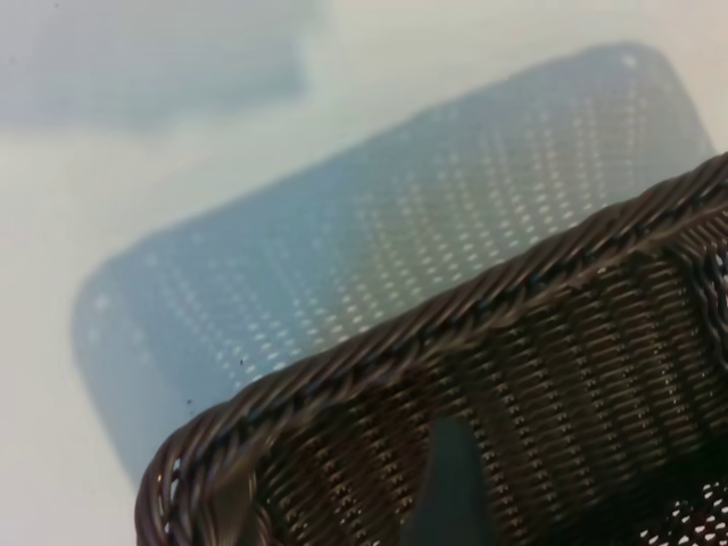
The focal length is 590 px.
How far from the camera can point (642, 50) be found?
0.347 metres

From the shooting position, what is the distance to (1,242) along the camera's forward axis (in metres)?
0.261

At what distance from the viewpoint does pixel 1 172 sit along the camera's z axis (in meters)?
0.261

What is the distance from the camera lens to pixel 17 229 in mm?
263

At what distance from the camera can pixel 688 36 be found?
35.5cm

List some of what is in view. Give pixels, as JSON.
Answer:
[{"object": "bench", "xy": [138, 205]}]
